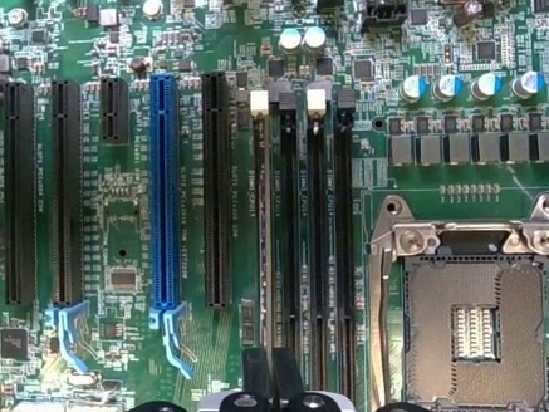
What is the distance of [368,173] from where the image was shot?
19.5 centimetres

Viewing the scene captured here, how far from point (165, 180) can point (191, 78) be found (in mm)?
43

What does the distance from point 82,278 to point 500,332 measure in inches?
6.43

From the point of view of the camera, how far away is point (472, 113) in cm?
19.3

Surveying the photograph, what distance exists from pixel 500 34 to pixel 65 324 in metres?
0.199

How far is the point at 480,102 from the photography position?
0.192 meters

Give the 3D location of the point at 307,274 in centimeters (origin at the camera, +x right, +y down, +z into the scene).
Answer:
(1.2, 2.6, 19.5)

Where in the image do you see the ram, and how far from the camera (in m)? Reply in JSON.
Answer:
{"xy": [263, 231], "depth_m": 0.193}

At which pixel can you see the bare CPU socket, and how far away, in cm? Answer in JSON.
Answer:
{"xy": [474, 327], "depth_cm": 19.5}

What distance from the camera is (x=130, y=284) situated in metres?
0.199

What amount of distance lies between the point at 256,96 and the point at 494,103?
90 mm

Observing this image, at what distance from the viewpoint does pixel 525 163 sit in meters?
0.193

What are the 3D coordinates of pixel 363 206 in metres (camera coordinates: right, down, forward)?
(0.034, 0.000, 0.195)

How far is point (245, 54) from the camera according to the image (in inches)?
7.65

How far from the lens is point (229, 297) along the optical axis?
0.638 feet

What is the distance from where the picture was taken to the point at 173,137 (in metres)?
0.191
